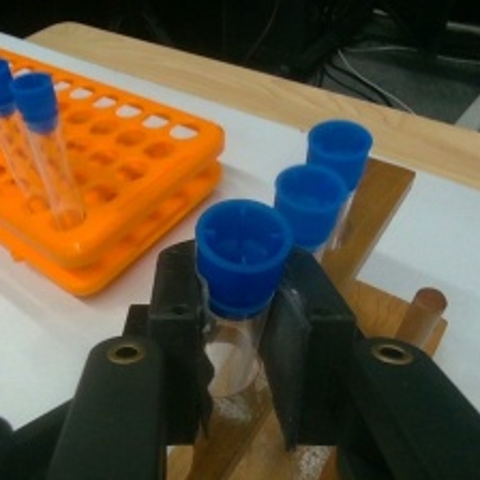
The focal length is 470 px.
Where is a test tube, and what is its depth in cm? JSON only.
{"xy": [33, 86], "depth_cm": 17.2}
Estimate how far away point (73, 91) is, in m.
0.32
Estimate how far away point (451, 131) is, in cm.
36.0
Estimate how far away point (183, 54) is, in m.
0.50
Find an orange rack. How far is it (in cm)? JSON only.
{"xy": [144, 148], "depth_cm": 26.0}
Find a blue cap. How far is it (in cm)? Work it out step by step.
Position in the image: (245, 241)
Endpoints: (244, 200), (244, 318)
Size in pixels = 318 - 200 = 118 px
Physical size: about 2.0 cm
Distance from the camera = focal length * physical size / size in pixels = 470 * 2.0 / 118 = 8.0 cm
